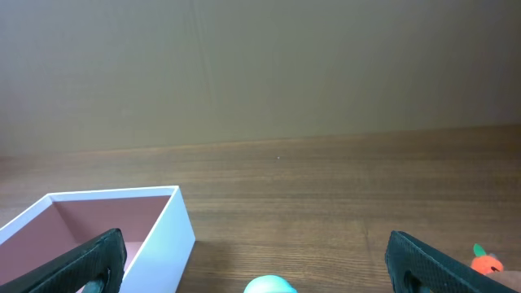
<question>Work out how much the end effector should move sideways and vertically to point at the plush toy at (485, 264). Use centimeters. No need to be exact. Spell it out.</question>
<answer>twenty centimetres right and twelve centimetres down</answer>
